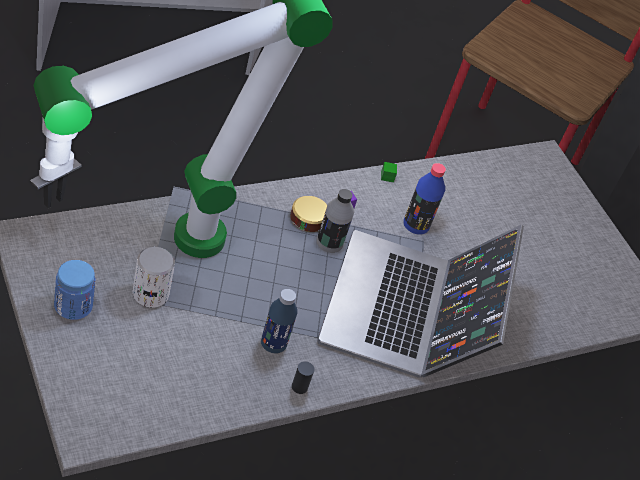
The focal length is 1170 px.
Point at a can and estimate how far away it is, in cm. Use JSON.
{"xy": [153, 277], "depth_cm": 227.9}
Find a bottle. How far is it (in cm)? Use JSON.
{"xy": [425, 201], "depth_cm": 257.5}
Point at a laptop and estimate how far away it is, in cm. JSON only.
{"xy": [420, 303], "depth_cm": 249.7}
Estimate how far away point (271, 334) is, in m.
2.305
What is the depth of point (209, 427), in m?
2.198
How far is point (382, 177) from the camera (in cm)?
273.8
